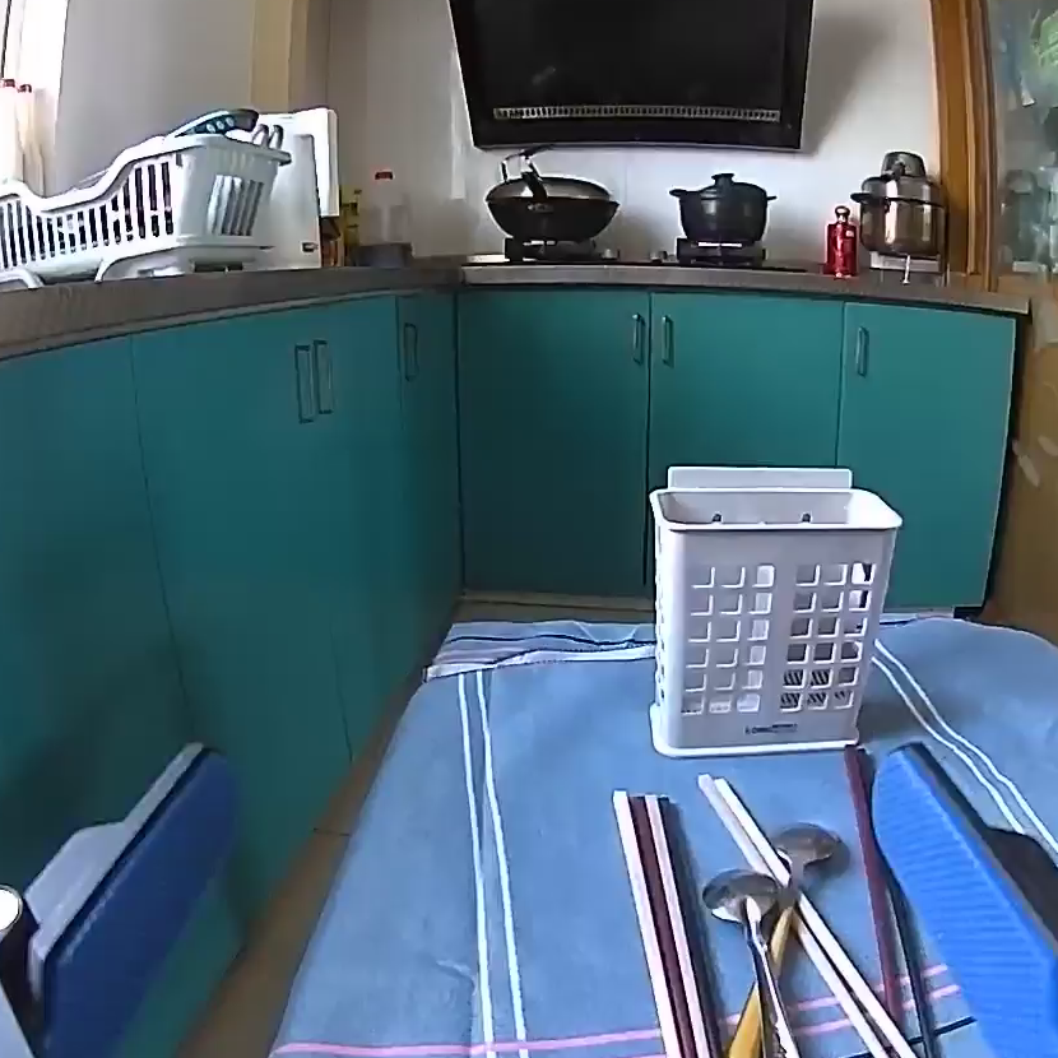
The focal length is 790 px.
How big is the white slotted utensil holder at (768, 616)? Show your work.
Actual size ≈ 18.5 cm
Edges: (776, 469), (776, 751)
Apparent size = 751 - 469 = 282 px
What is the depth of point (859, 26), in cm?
181.3
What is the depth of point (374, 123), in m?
2.038
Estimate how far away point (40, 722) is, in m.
0.506
